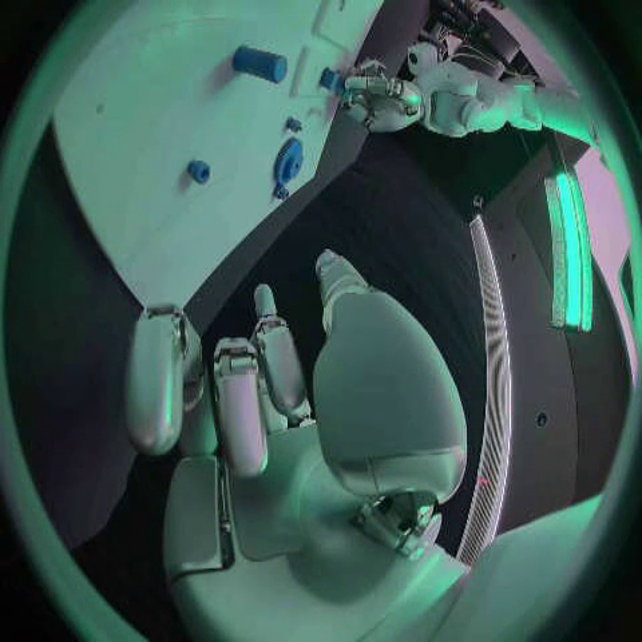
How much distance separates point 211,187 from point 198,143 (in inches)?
1.81

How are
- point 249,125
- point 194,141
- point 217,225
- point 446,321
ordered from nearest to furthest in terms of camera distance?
1. point 194,141
2. point 249,125
3. point 217,225
4. point 446,321

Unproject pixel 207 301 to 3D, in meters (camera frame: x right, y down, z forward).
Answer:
(-0.176, -0.024, 0.260)

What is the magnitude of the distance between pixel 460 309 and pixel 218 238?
175.2cm

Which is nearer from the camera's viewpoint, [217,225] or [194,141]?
[194,141]

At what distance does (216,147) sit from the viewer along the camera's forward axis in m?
0.110

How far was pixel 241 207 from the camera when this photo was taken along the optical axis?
0.678 feet

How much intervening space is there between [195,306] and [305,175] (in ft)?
0.960

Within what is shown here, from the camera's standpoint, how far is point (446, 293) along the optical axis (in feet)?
4.080

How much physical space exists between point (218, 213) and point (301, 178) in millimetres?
219

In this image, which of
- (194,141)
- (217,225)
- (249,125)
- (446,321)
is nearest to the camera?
(194,141)

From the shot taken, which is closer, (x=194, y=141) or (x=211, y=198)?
(x=194, y=141)

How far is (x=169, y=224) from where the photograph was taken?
0.110m

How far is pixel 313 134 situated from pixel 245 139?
0.566 feet

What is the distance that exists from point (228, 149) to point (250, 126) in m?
0.031

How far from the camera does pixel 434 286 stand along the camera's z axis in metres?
1.194

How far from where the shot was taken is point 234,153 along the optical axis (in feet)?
0.440

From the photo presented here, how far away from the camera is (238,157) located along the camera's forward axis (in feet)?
0.468

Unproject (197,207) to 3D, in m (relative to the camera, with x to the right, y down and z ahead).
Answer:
(-0.110, -0.083, 0.133)

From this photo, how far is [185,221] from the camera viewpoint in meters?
0.127

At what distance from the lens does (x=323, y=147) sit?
0.317m

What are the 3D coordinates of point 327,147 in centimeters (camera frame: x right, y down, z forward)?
(2.2, -30.8, 33.3)

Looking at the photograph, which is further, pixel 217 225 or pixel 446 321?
pixel 446 321
